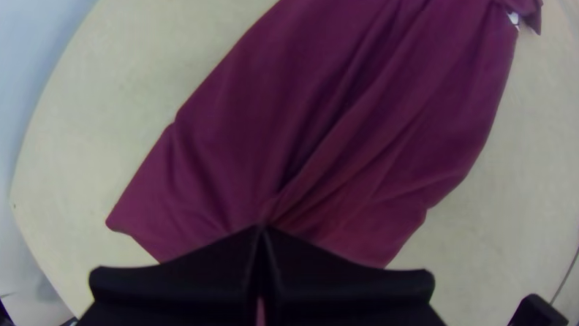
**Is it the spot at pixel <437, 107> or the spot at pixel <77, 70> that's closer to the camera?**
the spot at pixel <437, 107>

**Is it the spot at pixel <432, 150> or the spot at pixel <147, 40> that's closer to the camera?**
the spot at pixel <432, 150>

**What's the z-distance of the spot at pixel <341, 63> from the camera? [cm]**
17cm

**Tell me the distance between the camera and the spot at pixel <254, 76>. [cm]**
18cm

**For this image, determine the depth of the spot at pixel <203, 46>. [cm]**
19cm

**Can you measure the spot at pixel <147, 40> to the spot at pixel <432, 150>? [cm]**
27cm

